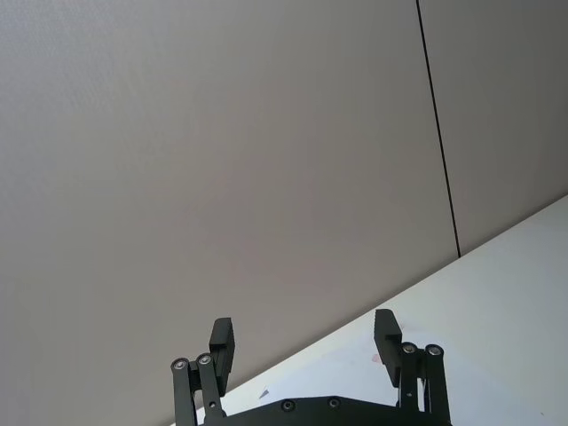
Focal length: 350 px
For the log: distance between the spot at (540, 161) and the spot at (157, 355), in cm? 71.3 cm.
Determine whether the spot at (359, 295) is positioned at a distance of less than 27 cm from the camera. No.
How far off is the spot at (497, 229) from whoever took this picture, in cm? 61.6 cm.
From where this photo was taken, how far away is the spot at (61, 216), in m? 0.315 m.
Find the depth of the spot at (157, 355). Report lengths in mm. 381 mm.
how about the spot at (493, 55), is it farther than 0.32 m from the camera Yes.
